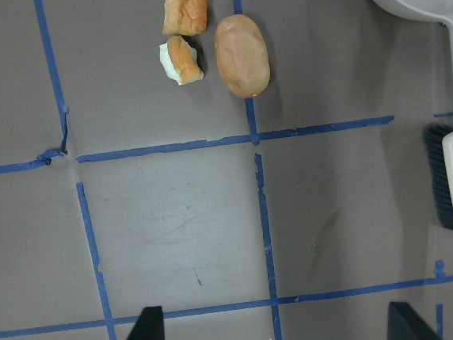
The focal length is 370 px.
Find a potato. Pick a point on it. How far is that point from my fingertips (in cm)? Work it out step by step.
Where the fingertips would meet: pixel (273, 314), depth ≈ 16.0 cm
Potato: pixel (239, 44), depth ≈ 40.1 cm
Ahead = object depth - fingertip depth = 40.1 - 16.0 = 24.1 cm
Right of the fingertips ≈ -1.8 cm
Down from the fingertips ≈ -20.8 cm
Total distance = √(ahead² + right² + down²) = √(24.1² + (-1.8)² + (-20.8)²) = 31.9 cm
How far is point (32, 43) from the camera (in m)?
0.448
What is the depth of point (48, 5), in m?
0.440
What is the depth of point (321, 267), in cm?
51.8
